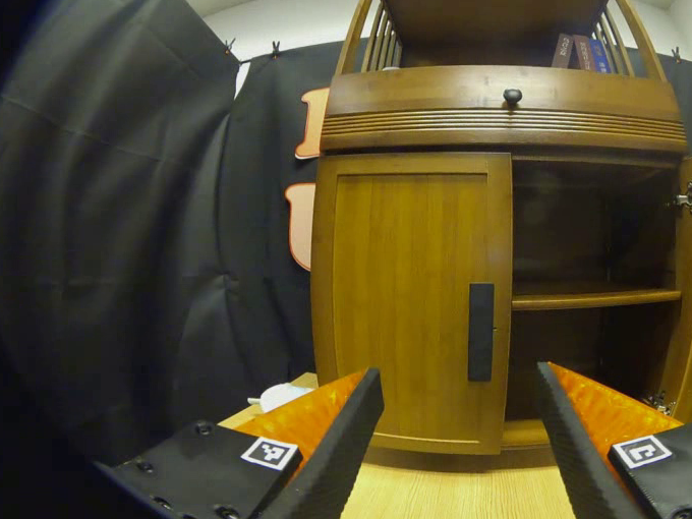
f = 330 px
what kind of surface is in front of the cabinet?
a light wood-look surface
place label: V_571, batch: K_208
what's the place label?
the place label is V_571.
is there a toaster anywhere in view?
no, there's no toaster in view.
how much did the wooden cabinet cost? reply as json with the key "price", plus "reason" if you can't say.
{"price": null, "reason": "can't tell the price from a photo"}
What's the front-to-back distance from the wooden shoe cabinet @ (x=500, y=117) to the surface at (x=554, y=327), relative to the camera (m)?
approx. 0.276 metres
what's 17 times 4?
17 times 4 is 68.
